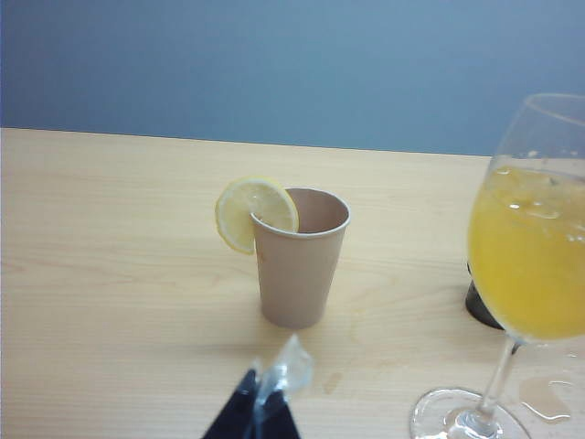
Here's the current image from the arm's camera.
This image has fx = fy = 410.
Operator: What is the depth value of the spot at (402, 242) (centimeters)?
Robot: Around 45.8 cm.
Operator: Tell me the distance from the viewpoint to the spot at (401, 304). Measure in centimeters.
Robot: Around 36.5 cm.
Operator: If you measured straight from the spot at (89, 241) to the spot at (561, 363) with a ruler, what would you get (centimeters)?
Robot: Around 43.1 cm.
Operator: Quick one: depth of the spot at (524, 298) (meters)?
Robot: Around 0.177 m.
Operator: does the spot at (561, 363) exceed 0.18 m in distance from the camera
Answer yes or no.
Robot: Yes.
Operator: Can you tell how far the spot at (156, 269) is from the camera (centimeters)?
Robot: Around 38.4 cm.
